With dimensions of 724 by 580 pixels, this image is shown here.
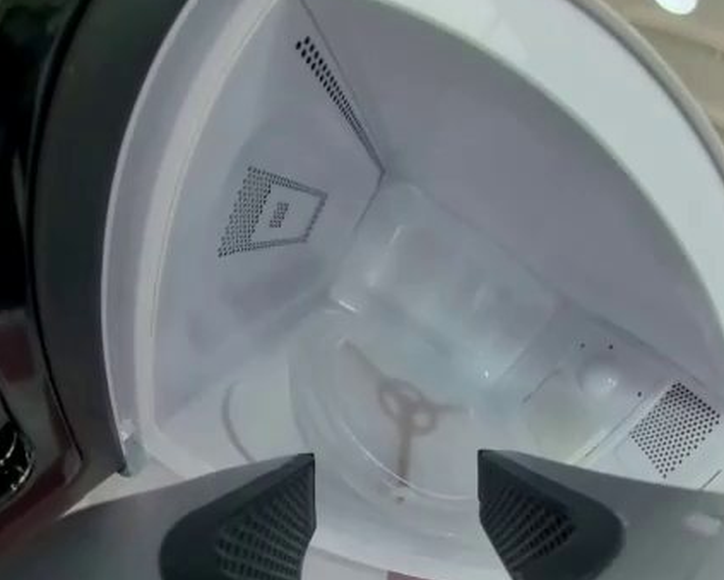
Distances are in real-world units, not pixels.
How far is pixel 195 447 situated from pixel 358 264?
0.257 meters

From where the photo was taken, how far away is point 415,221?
29.9 cm

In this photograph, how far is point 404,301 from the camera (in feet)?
1.063

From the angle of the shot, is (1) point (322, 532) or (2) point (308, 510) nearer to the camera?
(2) point (308, 510)

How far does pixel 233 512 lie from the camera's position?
4.6 cm

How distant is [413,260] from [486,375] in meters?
0.182

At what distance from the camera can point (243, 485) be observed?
2.30 inches

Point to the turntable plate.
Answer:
(403, 413)

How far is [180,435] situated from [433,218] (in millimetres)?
297

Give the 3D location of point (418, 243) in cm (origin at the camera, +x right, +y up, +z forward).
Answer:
(6.5, 5.6, 30.5)

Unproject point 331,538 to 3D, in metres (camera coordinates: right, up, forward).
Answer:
(-0.021, -0.128, 0.100)

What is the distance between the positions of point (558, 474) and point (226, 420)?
155mm

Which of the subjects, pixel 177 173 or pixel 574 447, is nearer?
pixel 177 173

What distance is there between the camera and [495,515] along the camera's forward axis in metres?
0.059

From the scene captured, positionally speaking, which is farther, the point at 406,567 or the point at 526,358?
the point at 526,358

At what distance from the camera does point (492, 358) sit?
0.999 feet

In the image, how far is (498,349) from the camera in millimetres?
300

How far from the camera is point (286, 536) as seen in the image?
0.199ft
